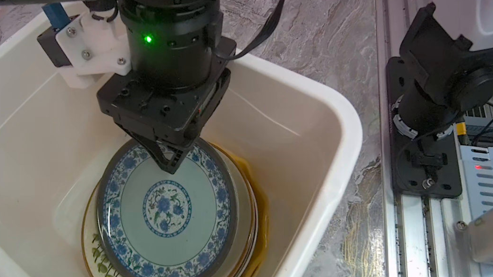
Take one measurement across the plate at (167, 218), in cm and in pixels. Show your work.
Physical size ≈ 14.9 cm
Edge pixels: (97, 217), (237, 217)
Size in pixels = 237 - 97 = 140 px
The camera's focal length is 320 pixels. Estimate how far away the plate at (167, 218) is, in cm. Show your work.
Depth = focal length × physical size / size in pixels = 320 × 14.9 / 140 = 34.1 cm
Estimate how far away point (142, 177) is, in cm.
35.3
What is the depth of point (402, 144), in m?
0.394
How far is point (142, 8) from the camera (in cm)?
17.4
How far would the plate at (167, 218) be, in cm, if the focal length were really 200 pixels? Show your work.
Depth = focal length × physical size / size in pixels = 200 × 14.9 / 140 = 21.3 cm
